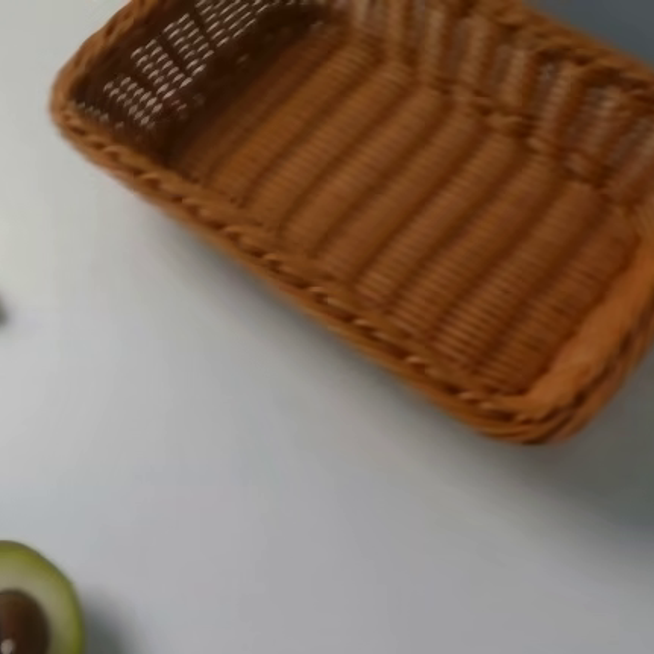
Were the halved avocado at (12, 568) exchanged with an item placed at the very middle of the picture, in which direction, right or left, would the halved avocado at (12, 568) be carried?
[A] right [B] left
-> A
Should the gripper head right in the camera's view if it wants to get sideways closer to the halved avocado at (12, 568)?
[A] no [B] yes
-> A
